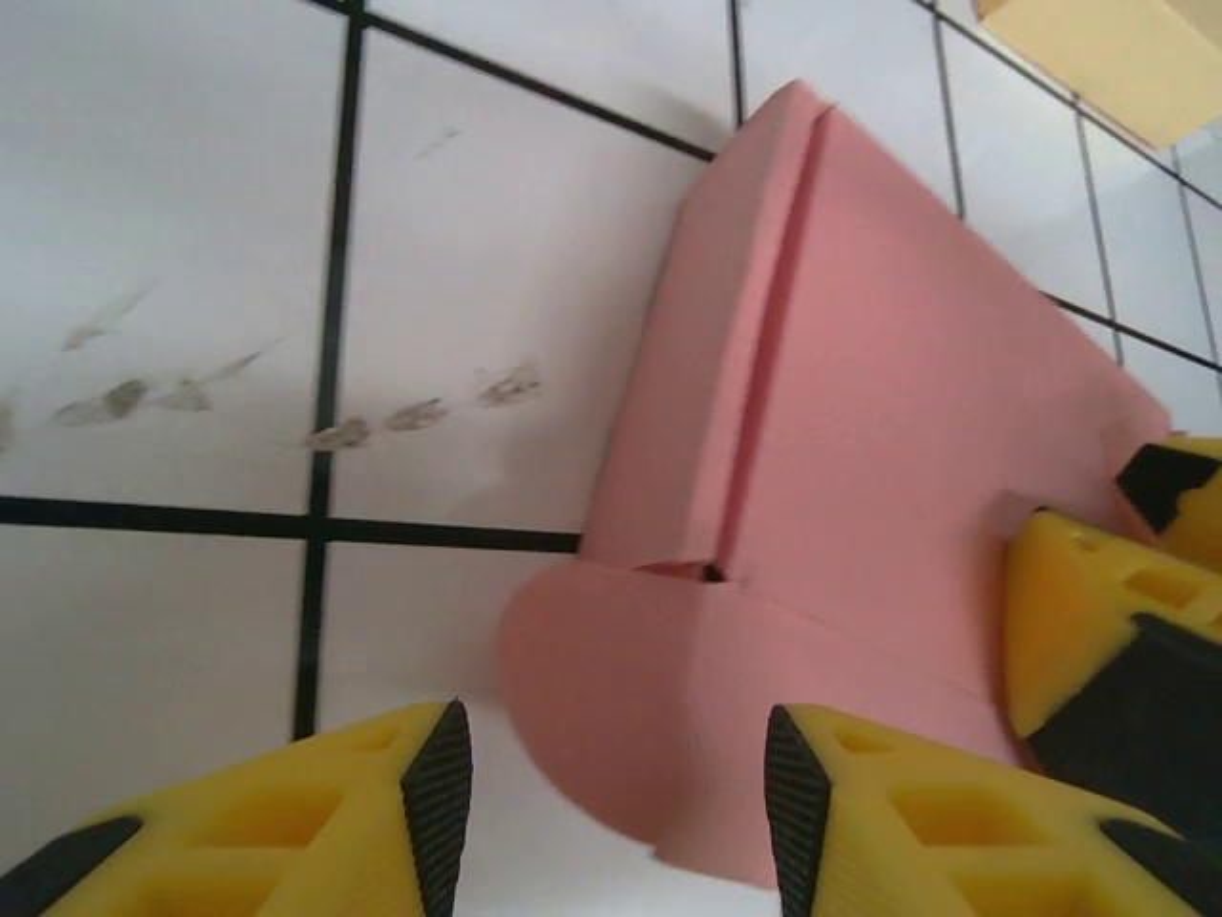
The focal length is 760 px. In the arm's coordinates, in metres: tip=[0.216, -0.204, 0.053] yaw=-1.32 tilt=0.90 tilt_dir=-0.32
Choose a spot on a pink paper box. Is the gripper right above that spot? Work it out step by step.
Pink paper box: at (860, 383)
Spot straight below the gripper: (469, 716)
Gap right in the image ≈ 0.057 m
Gap up in the image ≈ 0.060 m
Image right, in the arm's axes = (cos(yaw), sin(yaw)) = (cos(-1.32), sin(-1.32)) = (0.248, -0.969)
Image up, in the arm's axes = (-sin(yaw), cos(yaw)) = (0.969, 0.248)
Move = gap right × image right + gap up × image up = 0.057 × (0.248, -0.969) + 0.060 × (0.969, 0.248) = (0.072, -0.040) m
New position = tip + move = (0.216, -0.204) + (0.072, -0.040) = (0.288, -0.244) m
Distance to move = √(0.072² + (-0.040)²) = 0.082 m
Lined up (within 0.02 m)? 0.082 ≥ 0.02, so no
